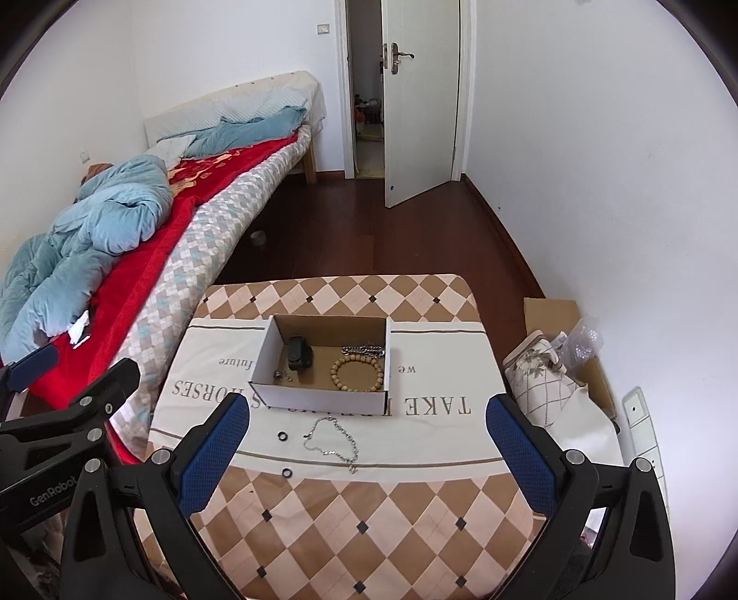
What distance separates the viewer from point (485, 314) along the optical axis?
3.668 ft

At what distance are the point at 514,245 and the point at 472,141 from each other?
1.03 metres

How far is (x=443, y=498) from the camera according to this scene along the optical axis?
0.966 ft

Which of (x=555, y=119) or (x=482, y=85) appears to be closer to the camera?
(x=555, y=119)

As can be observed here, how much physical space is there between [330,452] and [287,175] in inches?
89.27

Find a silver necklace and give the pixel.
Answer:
[330, 439]

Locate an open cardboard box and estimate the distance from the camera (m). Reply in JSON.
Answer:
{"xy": [318, 400], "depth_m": 0.358}

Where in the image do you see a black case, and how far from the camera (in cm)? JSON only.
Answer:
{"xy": [299, 353], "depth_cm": 39.1}

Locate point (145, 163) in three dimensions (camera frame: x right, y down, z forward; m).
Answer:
(-0.982, -0.663, 0.838)

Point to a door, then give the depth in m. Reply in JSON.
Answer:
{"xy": [418, 102], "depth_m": 1.362}

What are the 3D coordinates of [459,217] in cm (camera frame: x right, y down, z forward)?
(58.4, -60.9, 166.4)

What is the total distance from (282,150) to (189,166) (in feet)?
2.23

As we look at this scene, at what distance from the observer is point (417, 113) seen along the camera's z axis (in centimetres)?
141.6

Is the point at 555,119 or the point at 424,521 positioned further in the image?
the point at 555,119

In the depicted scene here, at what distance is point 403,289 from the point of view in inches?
21.83

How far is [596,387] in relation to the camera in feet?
2.11

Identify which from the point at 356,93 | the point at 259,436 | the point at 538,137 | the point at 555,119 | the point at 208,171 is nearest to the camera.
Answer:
the point at 259,436

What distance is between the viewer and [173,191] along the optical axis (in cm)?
104.2

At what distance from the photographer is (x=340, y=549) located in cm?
25.3

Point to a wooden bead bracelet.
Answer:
[358, 374]

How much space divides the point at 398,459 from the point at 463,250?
1.29 meters

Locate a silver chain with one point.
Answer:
[365, 350]

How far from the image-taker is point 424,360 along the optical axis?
0.44 metres
